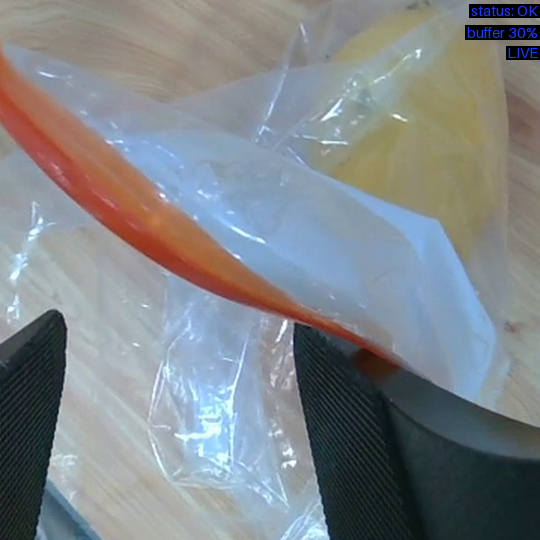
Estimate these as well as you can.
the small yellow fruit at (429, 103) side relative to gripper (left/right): Right.
